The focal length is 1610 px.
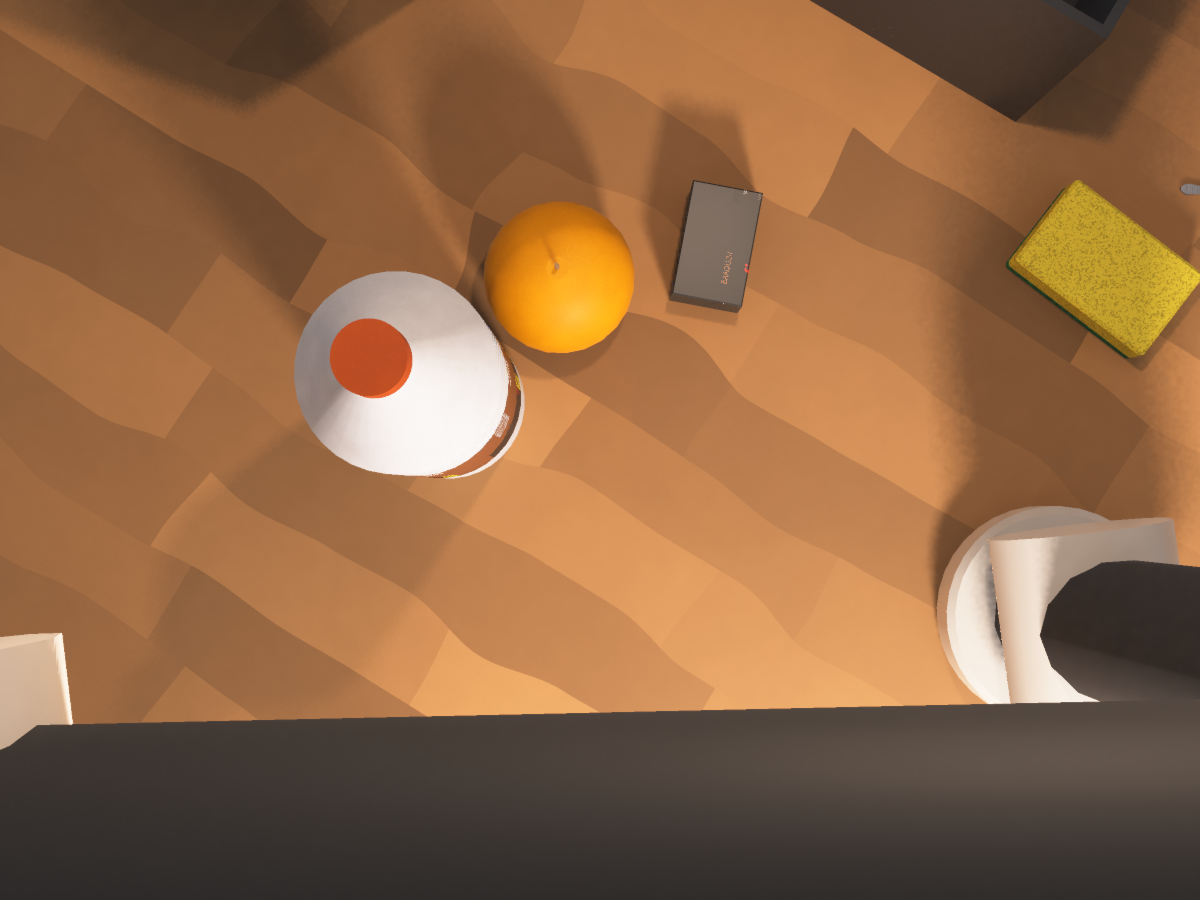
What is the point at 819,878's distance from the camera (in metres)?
0.280

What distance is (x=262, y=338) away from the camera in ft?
3.045

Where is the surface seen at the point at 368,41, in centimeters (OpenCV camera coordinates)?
(-13.4, -23.7, 93.2)

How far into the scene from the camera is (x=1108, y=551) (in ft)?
2.568

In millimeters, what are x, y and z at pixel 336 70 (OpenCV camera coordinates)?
(-153, -220, 932)

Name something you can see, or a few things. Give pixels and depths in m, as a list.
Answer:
- sponge (1104, 270): 0.900 m
- bottle (407, 379): 0.631 m

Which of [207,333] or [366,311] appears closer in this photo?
[366,311]

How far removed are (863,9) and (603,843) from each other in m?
0.701

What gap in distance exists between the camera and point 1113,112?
93.0cm

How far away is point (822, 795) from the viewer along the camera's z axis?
28.7 cm

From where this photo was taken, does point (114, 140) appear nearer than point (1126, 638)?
No

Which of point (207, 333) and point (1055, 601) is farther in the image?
point (207, 333)

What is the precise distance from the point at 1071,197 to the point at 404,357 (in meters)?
0.456

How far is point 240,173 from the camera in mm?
931

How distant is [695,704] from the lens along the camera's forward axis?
3.024ft

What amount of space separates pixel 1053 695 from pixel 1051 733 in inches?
20.81

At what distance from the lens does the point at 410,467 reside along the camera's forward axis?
0.689 meters

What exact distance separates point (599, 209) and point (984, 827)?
0.686 m
